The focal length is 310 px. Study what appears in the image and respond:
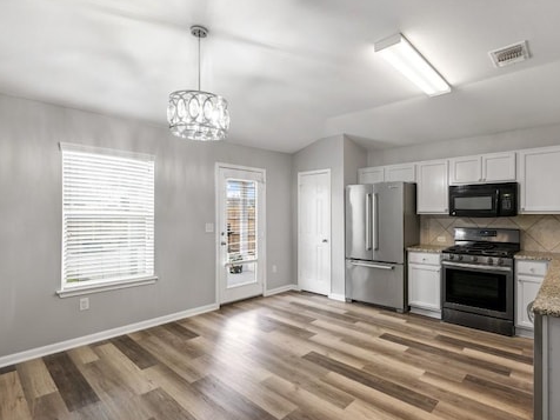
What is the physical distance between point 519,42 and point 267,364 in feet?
11.2

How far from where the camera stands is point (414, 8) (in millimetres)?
2023

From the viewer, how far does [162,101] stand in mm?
3571

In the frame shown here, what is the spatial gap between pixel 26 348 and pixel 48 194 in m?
1.50

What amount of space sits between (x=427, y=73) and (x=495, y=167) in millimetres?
1701

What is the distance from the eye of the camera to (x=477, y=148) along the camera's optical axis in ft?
13.2

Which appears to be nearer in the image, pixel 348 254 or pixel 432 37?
pixel 432 37

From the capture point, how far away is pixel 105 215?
3.73 metres

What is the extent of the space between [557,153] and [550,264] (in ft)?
4.23

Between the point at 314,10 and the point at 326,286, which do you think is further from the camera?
the point at 326,286

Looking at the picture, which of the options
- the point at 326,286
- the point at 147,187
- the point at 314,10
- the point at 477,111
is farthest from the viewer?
the point at 326,286

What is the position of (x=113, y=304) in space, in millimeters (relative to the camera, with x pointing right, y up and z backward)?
(-1891, -1083, -3774)

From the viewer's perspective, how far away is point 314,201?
17.1 feet

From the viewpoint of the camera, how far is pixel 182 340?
139 inches

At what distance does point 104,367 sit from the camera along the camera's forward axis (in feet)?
9.85

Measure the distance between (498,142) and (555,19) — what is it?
213 centimetres

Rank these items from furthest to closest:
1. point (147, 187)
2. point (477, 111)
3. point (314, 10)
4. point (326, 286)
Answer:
point (326, 286) → point (147, 187) → point (477, 111) → point (314, 10)

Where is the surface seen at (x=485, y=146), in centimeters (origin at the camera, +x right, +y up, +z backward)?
(277, 86, -393)

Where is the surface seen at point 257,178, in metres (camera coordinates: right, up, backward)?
(-0.35, 0.52, -5.10)

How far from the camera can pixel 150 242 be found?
4.05 meters

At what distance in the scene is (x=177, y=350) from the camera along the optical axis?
329 cm

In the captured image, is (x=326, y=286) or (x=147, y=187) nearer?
(x=147, y=187)

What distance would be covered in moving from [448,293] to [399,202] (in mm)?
1303
